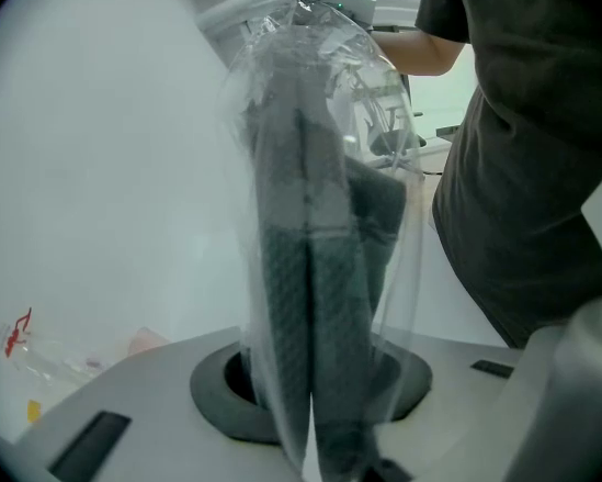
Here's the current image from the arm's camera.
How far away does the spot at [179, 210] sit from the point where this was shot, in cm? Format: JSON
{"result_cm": 43.8}
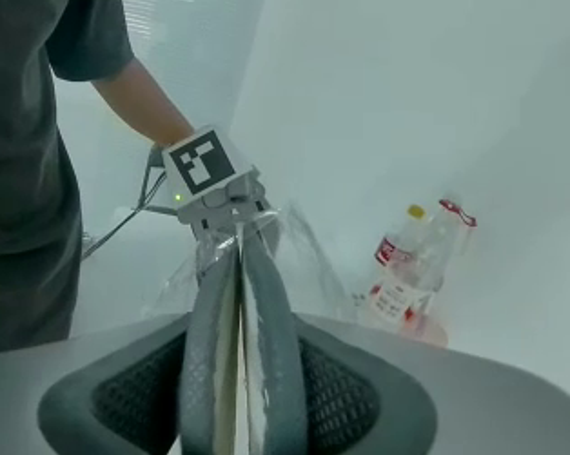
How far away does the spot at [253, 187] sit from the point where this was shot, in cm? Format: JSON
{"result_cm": 29.1}
